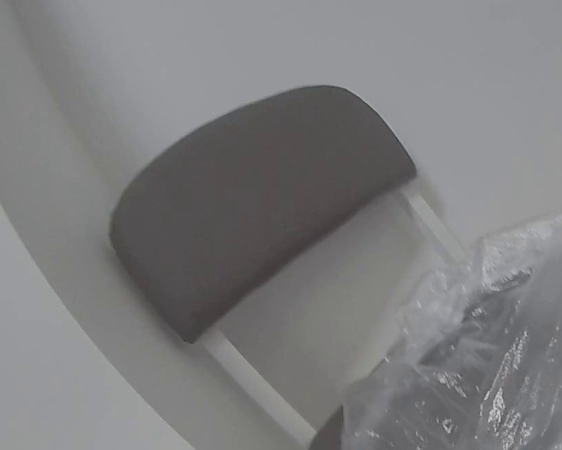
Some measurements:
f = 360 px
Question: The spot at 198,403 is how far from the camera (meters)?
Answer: 0.325m.

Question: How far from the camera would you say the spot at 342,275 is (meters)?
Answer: 0.531m.

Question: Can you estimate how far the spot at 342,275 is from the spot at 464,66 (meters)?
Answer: 0.426m.

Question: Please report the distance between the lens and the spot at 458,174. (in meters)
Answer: 0.549m.

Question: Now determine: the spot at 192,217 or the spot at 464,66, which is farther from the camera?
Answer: The spot at 464,66.

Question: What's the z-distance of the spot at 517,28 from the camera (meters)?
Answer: 0.563m.

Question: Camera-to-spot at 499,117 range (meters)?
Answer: 0.552m.

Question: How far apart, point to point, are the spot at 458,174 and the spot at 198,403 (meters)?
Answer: 0.508m.

